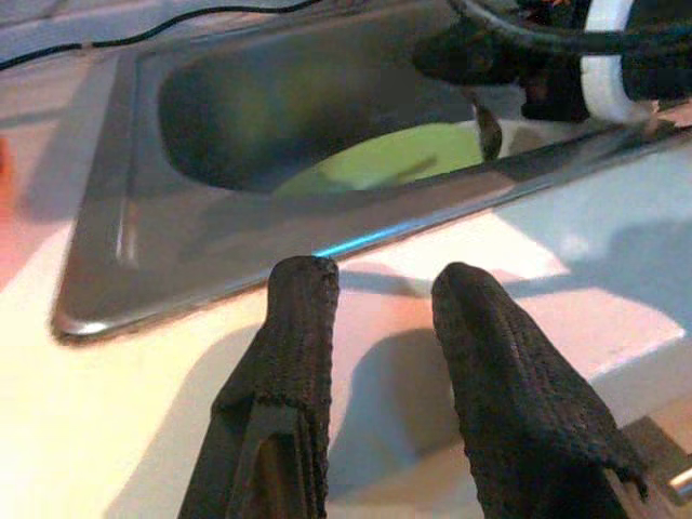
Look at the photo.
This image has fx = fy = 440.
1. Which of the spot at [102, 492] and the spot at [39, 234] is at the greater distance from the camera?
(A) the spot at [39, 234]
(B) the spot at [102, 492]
(A) the spot at [39, 234]
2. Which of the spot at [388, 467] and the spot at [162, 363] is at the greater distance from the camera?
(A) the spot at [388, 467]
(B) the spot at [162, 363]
(B) the spot at [162, 363]
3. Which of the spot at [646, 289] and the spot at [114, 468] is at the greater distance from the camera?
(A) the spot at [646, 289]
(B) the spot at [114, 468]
(A) the spot at [646, 289]
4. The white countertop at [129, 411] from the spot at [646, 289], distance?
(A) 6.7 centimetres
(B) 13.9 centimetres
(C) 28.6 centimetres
(B) 13.9 centimetres
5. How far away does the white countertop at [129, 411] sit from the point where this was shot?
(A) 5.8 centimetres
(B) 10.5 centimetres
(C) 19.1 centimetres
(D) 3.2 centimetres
(B) 10.5 centimetres
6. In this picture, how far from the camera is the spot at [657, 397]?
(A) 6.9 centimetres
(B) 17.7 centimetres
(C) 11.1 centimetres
(C) 11.1 centimetres
